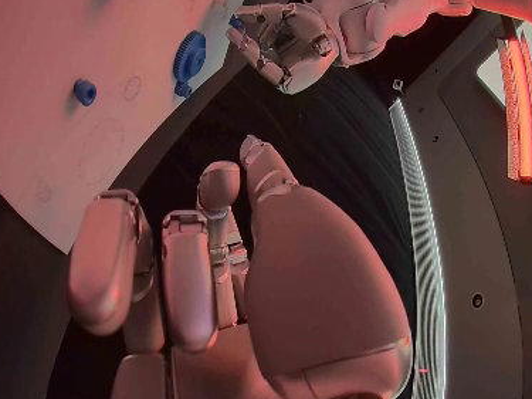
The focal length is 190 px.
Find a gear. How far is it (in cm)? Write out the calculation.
Location: (189, 56)
Edges: (189, 33), (189, 80)
Apparent size = 80 − 33 = 47 px
True size ≈ 5.4 cm
Depth = focal length × true size / apparent size = 190 × 5.4 / 47 = 21.8 cm
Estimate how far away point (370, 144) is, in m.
1.70
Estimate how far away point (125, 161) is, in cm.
21.0
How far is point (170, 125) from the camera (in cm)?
32.4
